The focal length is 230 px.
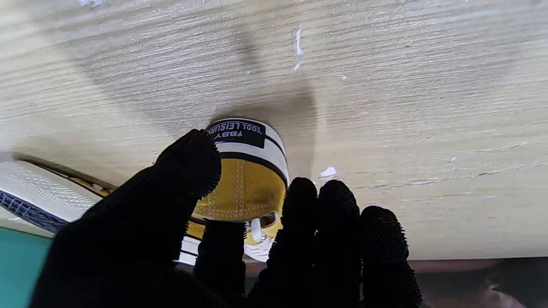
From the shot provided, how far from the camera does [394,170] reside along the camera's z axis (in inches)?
8.20

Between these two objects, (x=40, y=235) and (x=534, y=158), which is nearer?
(x=534, y=158)

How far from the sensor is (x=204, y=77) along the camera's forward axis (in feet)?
0.422

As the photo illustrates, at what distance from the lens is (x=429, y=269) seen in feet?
1.609

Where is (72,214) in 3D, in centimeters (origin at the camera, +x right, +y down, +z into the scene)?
(-17.5, 4.5, 20.7)

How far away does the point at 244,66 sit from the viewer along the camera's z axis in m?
0.122

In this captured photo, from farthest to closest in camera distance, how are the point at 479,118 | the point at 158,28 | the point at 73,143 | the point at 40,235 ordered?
the point at 40,235, the point at 73,143, the point at 479,118, the point at 158,28

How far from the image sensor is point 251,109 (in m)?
0.148

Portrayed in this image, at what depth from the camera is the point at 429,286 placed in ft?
1.552

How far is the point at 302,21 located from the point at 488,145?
0.171m

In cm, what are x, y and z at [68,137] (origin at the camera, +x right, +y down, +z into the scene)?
(-15.7, -2.1, 18.2)

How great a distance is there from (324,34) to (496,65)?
0.090 meters

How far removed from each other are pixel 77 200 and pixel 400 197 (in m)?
0.319

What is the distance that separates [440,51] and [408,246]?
0.420m

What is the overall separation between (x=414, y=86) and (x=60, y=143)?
10.23 inches

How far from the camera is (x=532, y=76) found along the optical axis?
0.119m

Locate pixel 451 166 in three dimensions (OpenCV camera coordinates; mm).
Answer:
(155, 2, 197)

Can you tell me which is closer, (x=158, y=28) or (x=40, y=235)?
(x=158, y=28)

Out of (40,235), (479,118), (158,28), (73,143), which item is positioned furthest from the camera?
(40,235)

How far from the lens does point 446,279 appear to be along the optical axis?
471mm

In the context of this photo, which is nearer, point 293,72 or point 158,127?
point 293,72

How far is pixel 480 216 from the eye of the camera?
289 millimetres

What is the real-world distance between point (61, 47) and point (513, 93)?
0.241m
